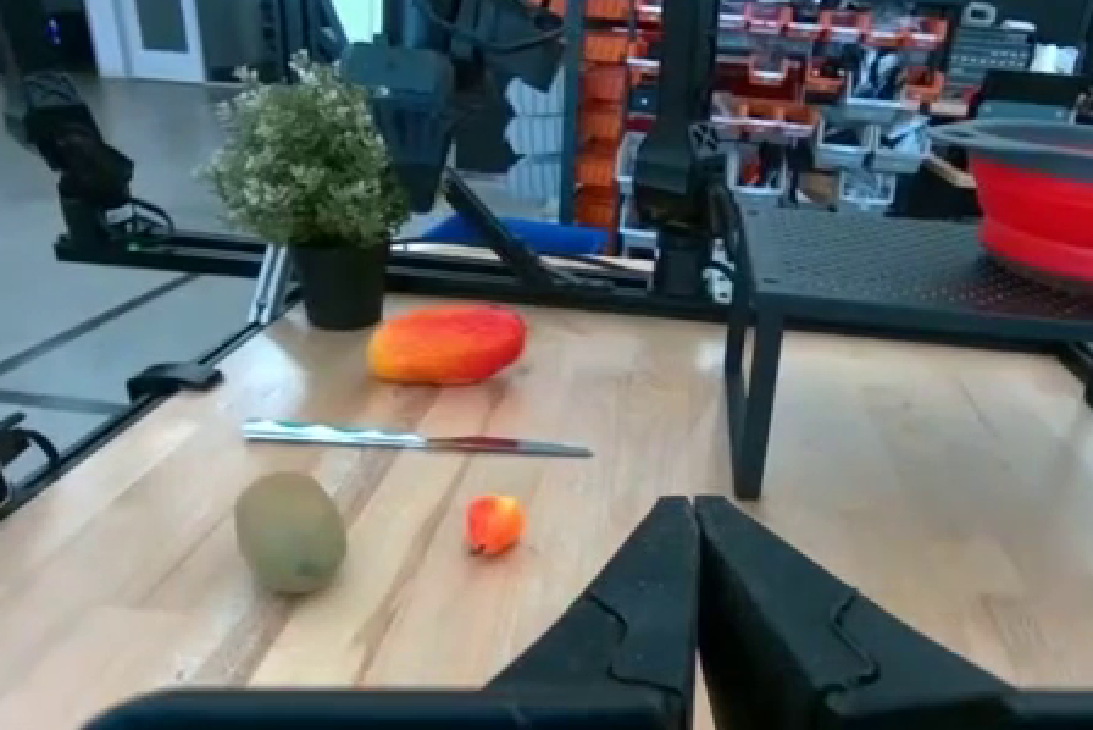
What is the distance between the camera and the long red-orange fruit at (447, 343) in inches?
The long red-orange fruit at (447, 343) sits about 23.1 inches away.

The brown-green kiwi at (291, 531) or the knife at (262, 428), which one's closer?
The brown-green kiwi is nearer the lens.

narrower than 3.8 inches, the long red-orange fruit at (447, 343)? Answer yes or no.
yes

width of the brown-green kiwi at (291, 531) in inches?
1.8 inches or so.

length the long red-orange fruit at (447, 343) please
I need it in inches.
Looks like 4.5 inches.

